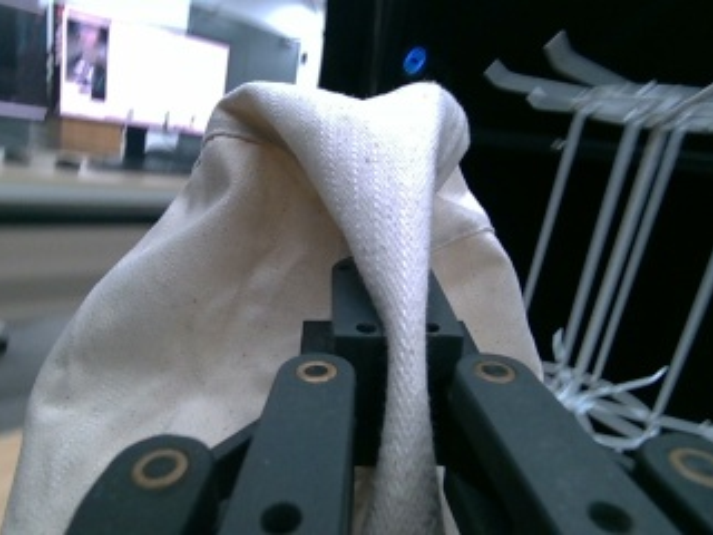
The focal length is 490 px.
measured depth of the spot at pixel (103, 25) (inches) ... 60.1
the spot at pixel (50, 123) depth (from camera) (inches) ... 67.8
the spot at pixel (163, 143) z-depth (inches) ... 73.2
